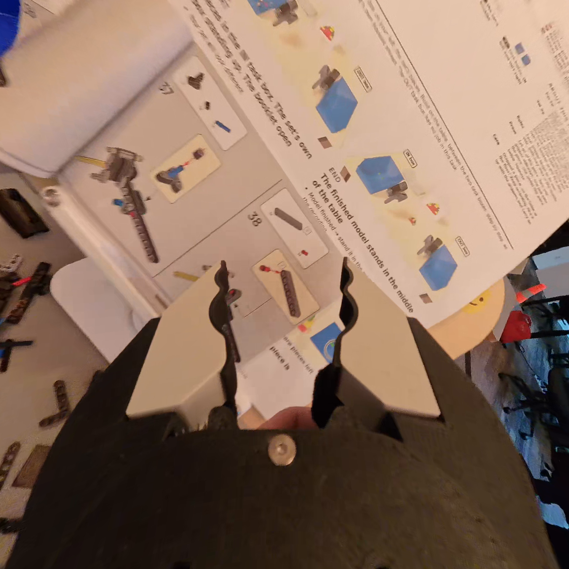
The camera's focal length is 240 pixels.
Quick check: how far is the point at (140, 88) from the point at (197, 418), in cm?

19.2cm.

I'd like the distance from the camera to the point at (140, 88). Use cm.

14.9cm.

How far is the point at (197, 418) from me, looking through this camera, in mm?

66mm.

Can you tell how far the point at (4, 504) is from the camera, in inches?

8.5in.

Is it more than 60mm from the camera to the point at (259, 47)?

Yep.

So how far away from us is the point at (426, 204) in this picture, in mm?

168mm.

